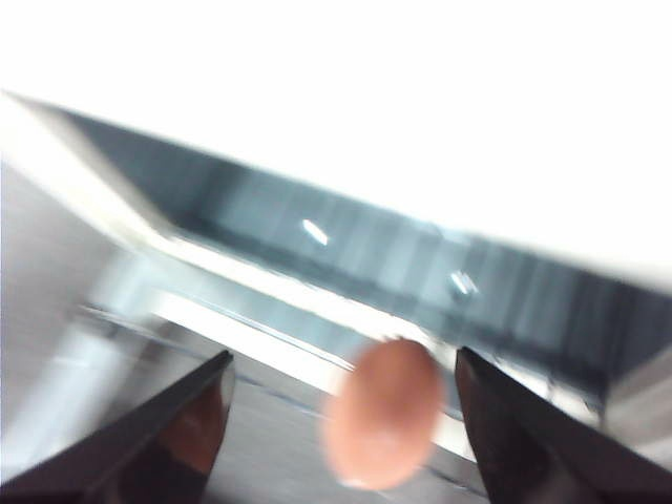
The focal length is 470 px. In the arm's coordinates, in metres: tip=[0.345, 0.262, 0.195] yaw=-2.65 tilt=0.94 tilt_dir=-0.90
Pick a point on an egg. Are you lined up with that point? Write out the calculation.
Egg: pixel (383, 414)
Spot straight below the gripper: (382, 413)
Offset right in the image ~ 0.001 m
Offset up in the image ~ 0.000 m
Image right, in the arm's axes = (cos(yaw), sin(yaw)) = (cos(-2.65), sin(-2.65)) = (-0.882, -0.472)
Image up, in the arm's axes = (-sin(yaw), cos(yaw)) = (0.472, -0.882)
Move = offset right * image right + offset up * image up = 0.001 * (-0.882, -0.472) + 0.000 * (0.472, -0.882) = (-0.001, 0.000) m
Goal = tip + move = (0.345, 0.262) + (-0.001, 0.000) = (0.344, 0.262) m
Distance to move = sqrt((-0.001)**2 + 0.000**2) = 0.001 m
Lined up (within 0.02 m)? 0.001 < 0.02, so yes
